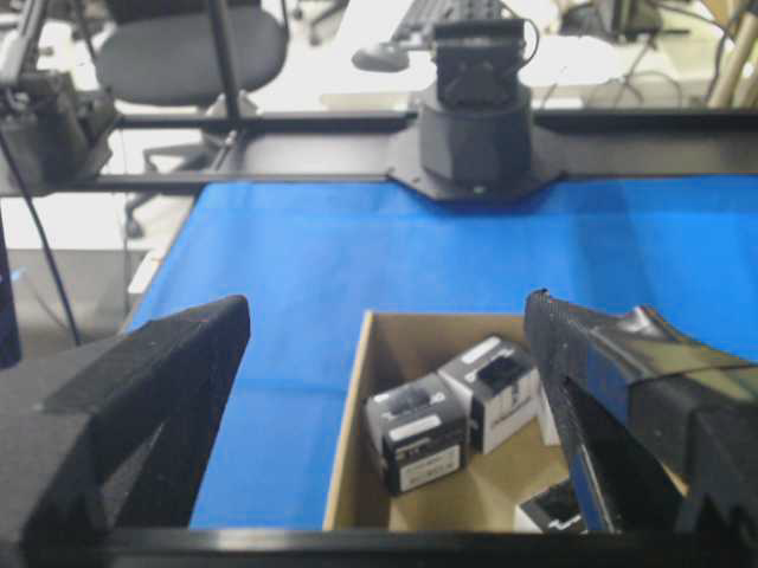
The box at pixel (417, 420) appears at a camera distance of 50 cm.
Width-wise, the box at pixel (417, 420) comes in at 7 cm.
